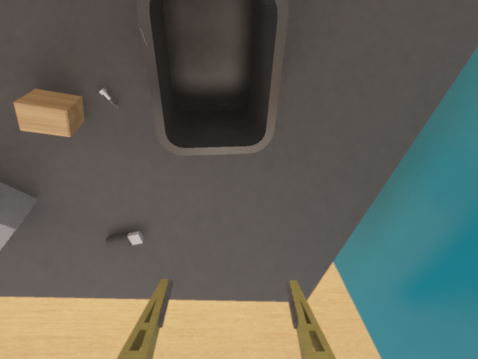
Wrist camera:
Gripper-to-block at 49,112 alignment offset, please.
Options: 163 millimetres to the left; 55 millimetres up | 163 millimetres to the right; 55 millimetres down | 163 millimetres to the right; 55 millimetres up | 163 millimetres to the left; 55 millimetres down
163 millimetres to the left; 55 millimetres up
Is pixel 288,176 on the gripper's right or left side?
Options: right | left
right
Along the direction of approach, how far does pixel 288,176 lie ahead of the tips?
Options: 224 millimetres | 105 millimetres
224 millimetres
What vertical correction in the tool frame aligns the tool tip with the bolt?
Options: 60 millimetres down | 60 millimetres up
60 millimetres up
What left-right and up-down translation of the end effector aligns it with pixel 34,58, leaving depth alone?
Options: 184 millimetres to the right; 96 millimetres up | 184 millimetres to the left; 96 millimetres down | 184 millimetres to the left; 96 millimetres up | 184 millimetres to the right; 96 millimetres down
184 millimetres to the left; 96 millimetres up
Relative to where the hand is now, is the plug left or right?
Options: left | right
left
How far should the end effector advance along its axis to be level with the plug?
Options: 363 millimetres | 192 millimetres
192 millimetres
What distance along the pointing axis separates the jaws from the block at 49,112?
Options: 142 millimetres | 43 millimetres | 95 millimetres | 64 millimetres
142 millimetres
